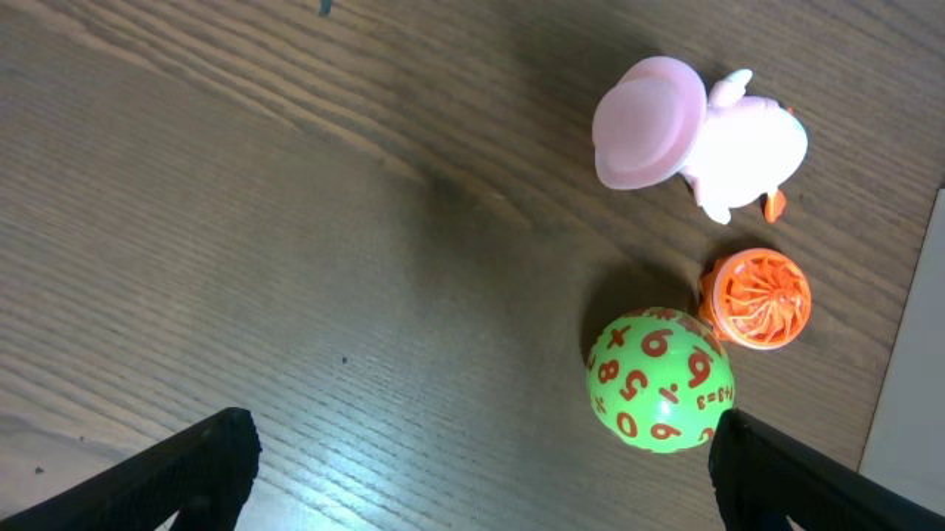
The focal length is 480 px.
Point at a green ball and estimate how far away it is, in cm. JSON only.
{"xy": [660, 381], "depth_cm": 19.8}
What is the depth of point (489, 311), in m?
0.258
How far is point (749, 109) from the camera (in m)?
0.235
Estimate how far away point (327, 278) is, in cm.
25.3
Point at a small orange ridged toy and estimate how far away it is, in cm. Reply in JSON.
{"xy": [756, 288], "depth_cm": 24.4}
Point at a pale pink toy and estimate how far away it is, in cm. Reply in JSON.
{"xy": [727, 139], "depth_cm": 23.6}
